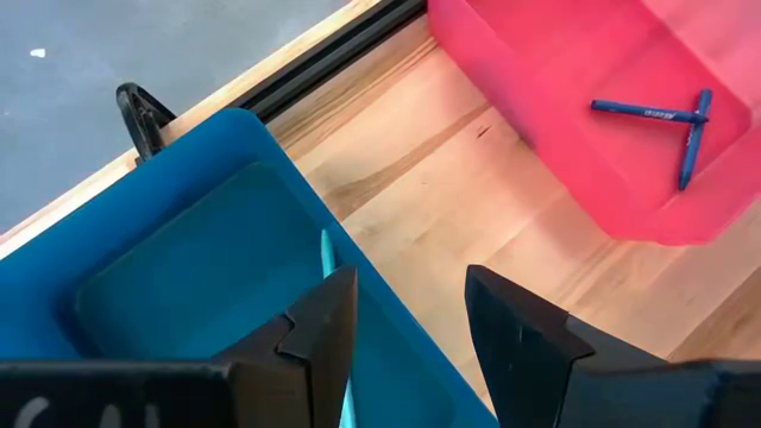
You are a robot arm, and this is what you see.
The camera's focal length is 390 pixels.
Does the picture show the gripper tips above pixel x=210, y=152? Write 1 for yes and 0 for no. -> 0.
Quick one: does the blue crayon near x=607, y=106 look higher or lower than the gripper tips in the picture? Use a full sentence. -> In the picture, the blue crayon near x=607, y=106 appears higher than the gripper tips.
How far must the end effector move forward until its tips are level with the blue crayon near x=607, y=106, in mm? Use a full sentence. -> Ignoring sideways offset, the blue crayon near x=607, y=106 is ahead of the fingertips along the tool axis by 220 millimeters.
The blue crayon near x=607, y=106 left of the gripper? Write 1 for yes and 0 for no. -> 0
